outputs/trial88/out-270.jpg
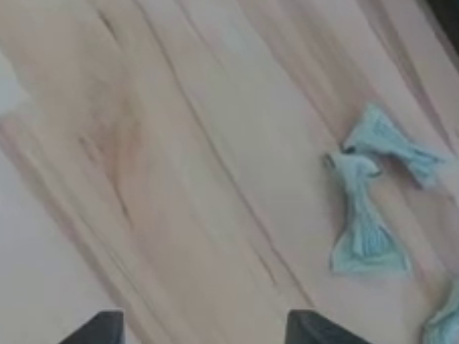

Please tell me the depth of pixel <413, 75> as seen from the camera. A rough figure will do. about 346 mm
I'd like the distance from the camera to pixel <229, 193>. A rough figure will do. about 260 mm
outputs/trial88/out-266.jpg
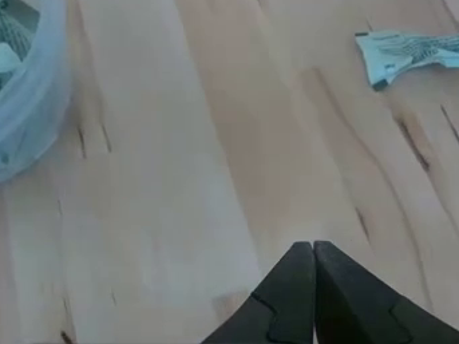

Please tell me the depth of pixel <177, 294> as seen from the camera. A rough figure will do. about 161 mm
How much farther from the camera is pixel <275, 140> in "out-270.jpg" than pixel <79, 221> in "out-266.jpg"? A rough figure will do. 108 mm
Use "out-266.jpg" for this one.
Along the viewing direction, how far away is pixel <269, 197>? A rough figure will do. about 174 mm
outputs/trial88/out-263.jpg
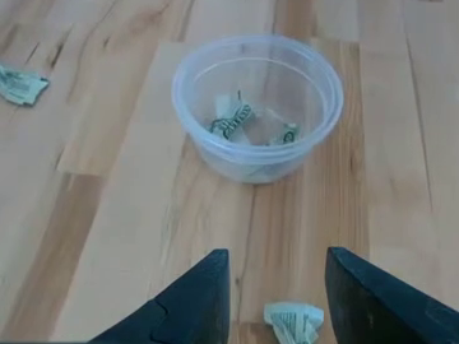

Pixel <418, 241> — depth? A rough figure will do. about 257 mm
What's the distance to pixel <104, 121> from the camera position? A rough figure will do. about 312 mm
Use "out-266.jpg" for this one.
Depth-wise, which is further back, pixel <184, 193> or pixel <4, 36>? pixel <184, 193>
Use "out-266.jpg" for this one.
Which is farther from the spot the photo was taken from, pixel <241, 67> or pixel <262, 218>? pixel <241, 67>
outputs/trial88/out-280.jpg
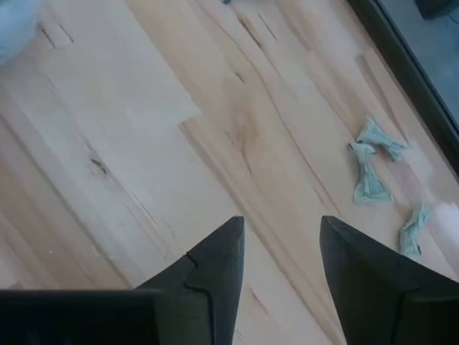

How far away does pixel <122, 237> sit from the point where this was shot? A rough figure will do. about 170 mm
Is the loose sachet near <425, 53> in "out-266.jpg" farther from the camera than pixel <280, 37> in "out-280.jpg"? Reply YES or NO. NO
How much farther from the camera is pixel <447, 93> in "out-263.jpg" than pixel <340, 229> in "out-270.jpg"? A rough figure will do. 48 mm
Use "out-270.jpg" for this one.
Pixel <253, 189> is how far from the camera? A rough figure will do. about 268 mm
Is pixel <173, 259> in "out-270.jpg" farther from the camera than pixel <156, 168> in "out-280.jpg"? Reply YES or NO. YES
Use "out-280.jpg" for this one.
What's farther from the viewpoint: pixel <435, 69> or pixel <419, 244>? pixel <435, 69>
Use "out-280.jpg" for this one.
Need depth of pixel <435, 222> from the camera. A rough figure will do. about 285 mm
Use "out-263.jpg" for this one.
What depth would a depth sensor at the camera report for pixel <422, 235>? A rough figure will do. about 260 mm
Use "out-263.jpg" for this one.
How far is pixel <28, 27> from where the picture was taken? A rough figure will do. about 376 mm
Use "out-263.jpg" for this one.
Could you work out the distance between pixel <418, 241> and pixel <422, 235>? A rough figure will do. about 5 mm
